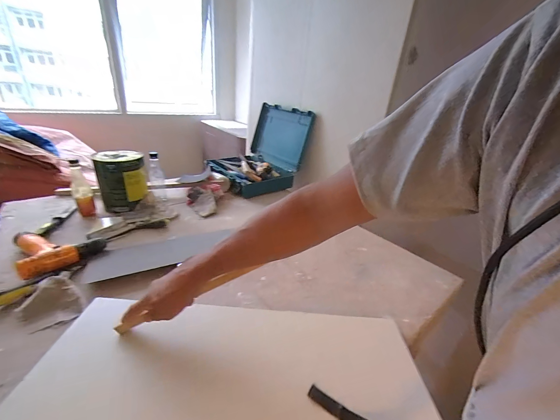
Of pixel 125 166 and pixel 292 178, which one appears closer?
pixel 125 166

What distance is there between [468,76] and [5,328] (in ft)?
2.697

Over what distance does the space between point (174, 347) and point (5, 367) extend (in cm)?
27.9

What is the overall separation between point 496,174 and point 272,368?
48.3 centimetres

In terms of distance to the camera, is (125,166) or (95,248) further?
(125,166)

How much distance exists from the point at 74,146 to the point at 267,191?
1415 millimetres

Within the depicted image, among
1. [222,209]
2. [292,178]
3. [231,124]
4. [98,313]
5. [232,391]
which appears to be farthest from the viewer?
[231,124]

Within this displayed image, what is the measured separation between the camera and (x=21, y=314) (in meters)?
0.518

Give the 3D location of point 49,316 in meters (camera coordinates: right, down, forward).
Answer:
(-0.481, 0.223, 0.534)

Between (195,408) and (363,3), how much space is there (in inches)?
65.59

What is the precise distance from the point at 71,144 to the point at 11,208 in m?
0.977

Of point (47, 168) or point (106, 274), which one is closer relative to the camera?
point (106, 274)

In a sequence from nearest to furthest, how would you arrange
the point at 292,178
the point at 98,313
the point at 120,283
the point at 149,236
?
the point at 98,313 → the point at 120,283 → the point at 149,236 → the point at 292,178

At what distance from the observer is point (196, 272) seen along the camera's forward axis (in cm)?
41.8

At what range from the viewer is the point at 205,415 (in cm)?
42.2

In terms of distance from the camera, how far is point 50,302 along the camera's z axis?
1.799 ft

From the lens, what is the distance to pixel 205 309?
55.8 cm

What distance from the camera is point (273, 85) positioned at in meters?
1.417

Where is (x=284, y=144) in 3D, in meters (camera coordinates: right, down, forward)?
(0.023, -0.347, 1.346)

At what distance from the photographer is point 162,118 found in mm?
2276

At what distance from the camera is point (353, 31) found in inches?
53.37

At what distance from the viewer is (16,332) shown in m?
0.503

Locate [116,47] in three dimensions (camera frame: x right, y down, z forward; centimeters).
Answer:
(-122.9, -122.0, 191.9)
